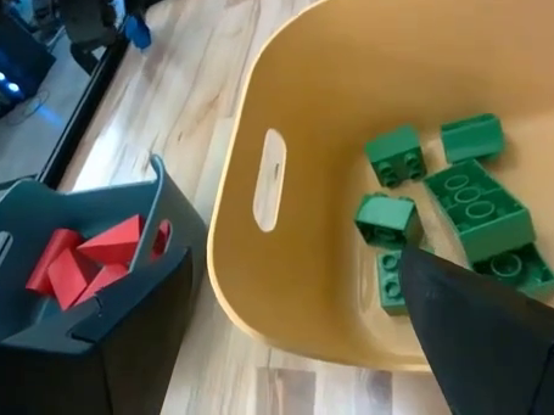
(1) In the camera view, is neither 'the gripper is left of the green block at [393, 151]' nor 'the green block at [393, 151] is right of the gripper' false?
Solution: yes
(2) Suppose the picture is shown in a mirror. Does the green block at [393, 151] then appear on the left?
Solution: yes
